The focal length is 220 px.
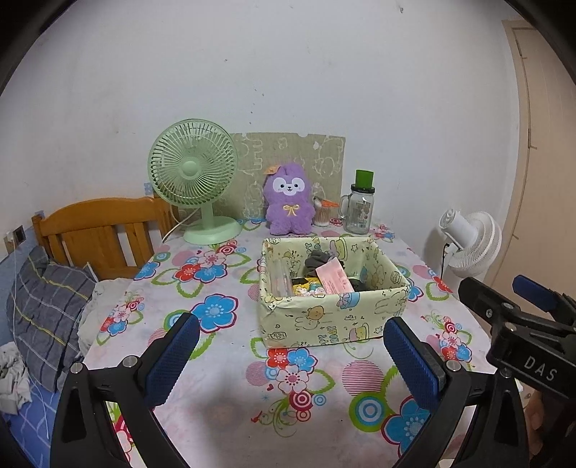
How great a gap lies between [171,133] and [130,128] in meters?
0.354

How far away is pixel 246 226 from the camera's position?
26.48 inches

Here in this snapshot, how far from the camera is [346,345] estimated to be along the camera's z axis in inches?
11.60

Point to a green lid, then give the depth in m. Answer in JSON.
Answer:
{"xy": [364, 179], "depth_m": 0.572}

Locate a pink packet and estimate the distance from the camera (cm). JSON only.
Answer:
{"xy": [334, 279], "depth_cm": 32.6}

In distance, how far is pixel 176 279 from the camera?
41.9cm

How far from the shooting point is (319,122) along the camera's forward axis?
604 mm

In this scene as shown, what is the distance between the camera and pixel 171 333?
84 millimetres

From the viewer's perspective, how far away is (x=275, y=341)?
0.272 meters

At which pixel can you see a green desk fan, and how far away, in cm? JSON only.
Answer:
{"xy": [194, 180], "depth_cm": 44.0}

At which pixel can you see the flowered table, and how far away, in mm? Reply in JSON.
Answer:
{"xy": [223, 360], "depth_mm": 266}

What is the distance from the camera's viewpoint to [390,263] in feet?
1.018

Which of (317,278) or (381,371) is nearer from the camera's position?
(381,371)

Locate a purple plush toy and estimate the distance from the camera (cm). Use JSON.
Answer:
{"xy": [288, 199], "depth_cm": 59.8}

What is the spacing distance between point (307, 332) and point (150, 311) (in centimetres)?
28.1

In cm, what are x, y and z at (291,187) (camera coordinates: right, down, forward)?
(0.2, -18.0, 60.6)

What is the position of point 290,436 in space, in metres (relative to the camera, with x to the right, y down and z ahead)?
(0.000, 0.200, 0.179)

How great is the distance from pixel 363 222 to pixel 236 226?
1.211 ft

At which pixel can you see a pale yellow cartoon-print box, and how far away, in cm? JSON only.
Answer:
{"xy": [323, 320], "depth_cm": 25.8}

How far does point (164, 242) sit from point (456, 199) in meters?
1.145

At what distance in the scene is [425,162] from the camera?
68.6cm

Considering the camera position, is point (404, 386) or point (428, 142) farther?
point (428, 142)
